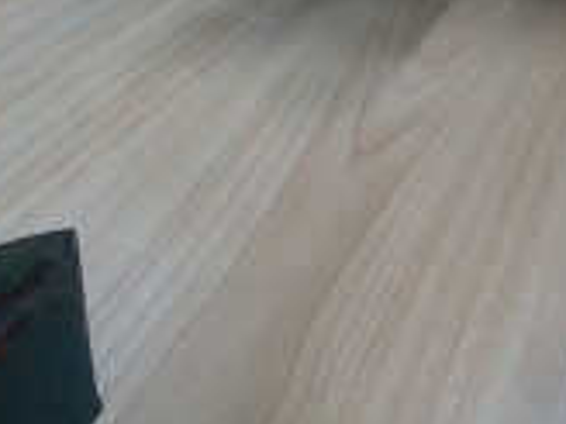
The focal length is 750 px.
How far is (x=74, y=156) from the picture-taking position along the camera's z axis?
174 millimetres

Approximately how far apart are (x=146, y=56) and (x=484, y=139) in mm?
91

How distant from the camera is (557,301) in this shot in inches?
6.28

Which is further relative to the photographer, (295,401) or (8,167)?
(8,167)

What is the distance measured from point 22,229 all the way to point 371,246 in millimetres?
72

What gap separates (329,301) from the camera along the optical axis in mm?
154

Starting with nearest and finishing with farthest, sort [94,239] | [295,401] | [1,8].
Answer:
[295,401] < [94,239] < [1,8]

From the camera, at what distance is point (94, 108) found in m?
0.186

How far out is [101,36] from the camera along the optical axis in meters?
0.206

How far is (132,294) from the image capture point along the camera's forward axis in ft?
0.490

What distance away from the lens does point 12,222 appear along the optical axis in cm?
15.9

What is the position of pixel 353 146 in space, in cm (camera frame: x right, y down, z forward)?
(1.8, -1.6, 18.8)

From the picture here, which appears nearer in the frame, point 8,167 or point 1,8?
point 8,167

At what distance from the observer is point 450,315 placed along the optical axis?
15.4 centimetres

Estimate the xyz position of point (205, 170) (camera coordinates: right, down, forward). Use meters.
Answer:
(-0.017, -0.009, 0.175)

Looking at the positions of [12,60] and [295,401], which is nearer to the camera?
[295,401]

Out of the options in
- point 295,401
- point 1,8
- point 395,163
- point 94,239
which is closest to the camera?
point 295,401

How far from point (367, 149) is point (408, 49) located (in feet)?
0.158

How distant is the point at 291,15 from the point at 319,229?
8.5 cm

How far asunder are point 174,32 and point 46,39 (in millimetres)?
32

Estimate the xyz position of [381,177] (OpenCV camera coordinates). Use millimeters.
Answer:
(24, -8, 181)

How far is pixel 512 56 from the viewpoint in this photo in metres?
0.225

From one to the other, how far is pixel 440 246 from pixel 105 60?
0.321 feet
